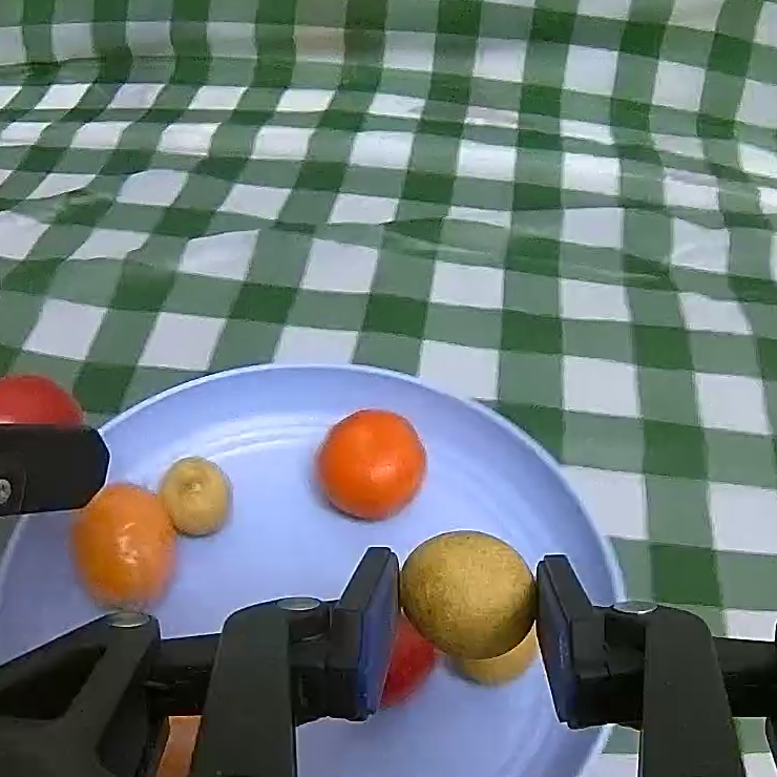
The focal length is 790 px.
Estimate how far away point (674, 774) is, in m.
0.062
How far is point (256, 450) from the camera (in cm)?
28.6
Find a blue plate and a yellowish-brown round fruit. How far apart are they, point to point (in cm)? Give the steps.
Blue plate: pixel (263, 419), depth ~ 29.0 cm
Yellowish-brown round fruit: pixel (466, 590), depth ~ 13.4 cm
Gap in the image plane ~ 8.1 cm
Depth gap = 29.0 - 13.4 = 15.6 cm
Straight-line distance = sqrt(gap in the image plane**2 + depth gap**2) = sqrt(8.1**2 + 15.6**2) = 17.6 cm
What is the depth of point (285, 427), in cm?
29.2
